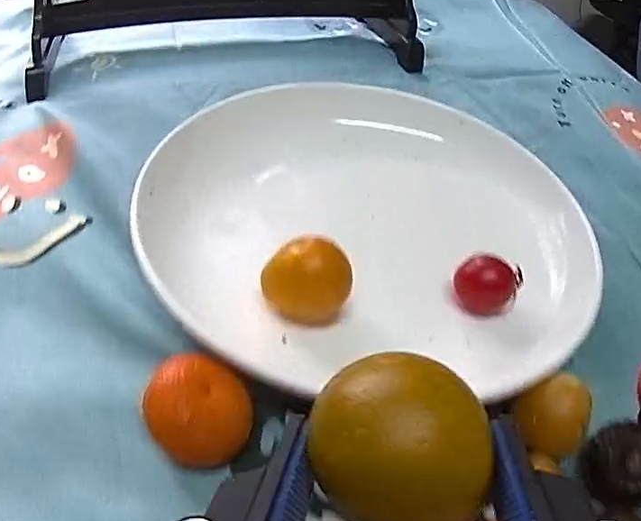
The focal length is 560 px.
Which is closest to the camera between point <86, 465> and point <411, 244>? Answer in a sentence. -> Between point <86, 465> and point <411, 244>, the one that comes first in depth is point <86, 465>.
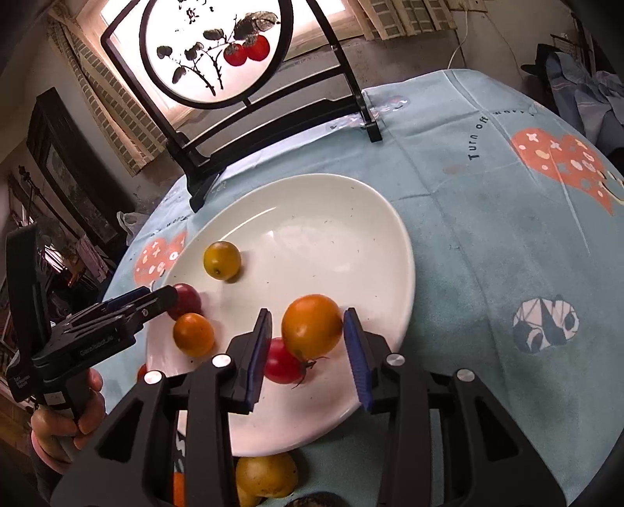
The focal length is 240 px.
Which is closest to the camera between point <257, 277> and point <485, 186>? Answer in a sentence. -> Between point <257, 277> and point <485, 186>, the one that comes first in depth is point <485, 186>.
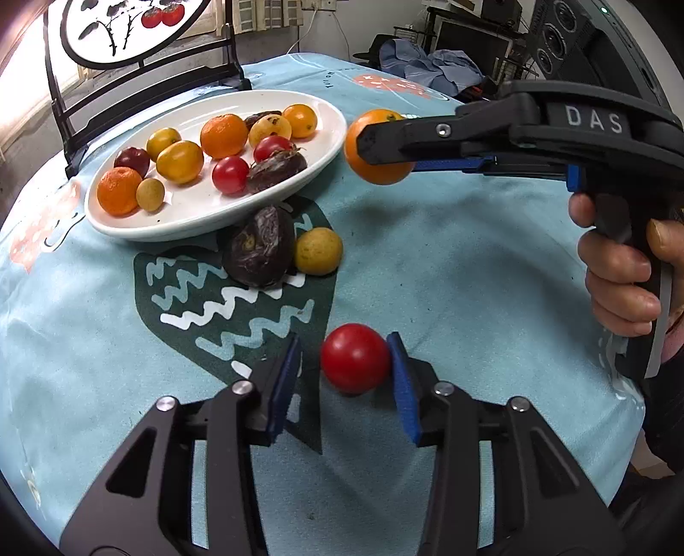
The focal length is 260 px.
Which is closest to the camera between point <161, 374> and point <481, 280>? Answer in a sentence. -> Between point <161, 374> and point <481, 280>, the one that comes first in depth is point <161, 374>.
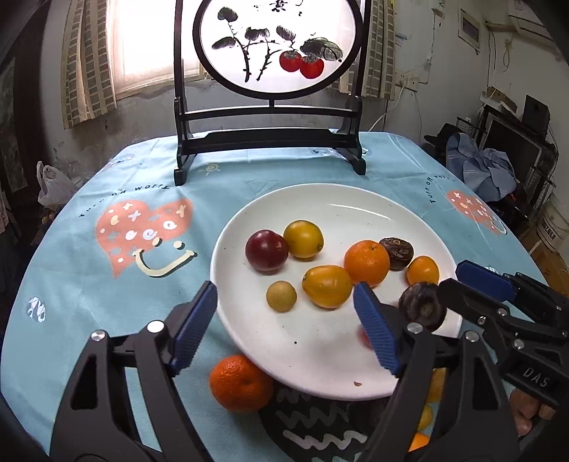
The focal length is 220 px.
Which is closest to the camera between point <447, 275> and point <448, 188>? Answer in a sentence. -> Between point <447, 275> and point <448, 188>, the one that comes first in depth is point <447, 275>.
